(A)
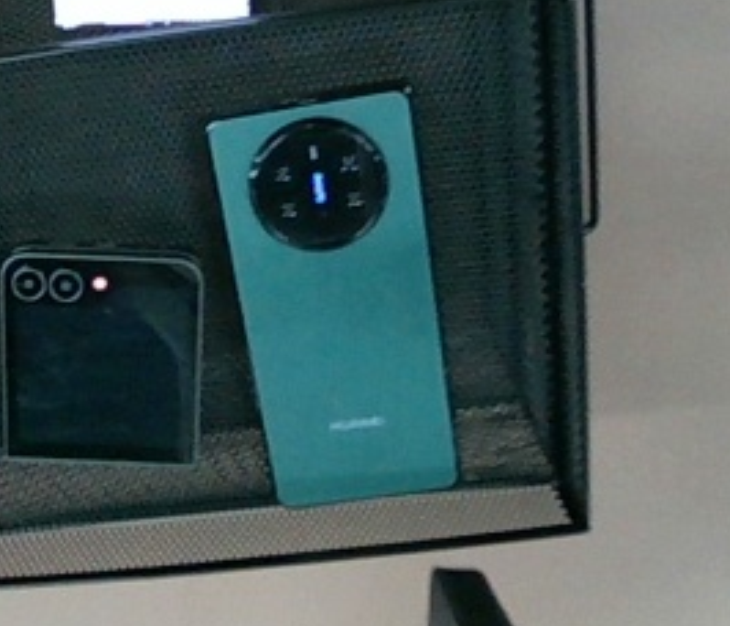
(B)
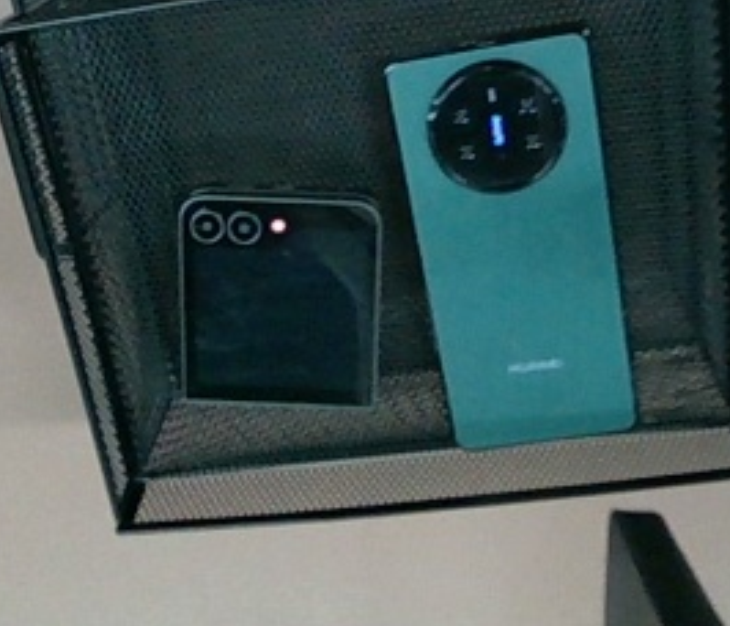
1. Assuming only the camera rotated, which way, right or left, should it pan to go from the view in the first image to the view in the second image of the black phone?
Left.
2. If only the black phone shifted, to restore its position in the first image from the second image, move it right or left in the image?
Left.
